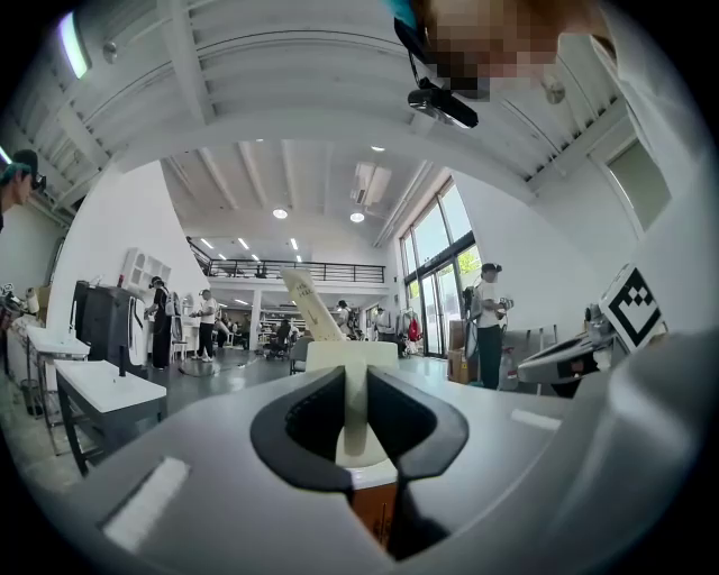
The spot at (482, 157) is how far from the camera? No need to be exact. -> Approximately 133cm.
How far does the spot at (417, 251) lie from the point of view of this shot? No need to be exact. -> I'd say 559cm.
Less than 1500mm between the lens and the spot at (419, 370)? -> nope
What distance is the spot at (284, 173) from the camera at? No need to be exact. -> It's 548cm away.
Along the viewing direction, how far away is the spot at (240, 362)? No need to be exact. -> Approximately 349cm.
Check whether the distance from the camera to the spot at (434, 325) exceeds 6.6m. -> nope
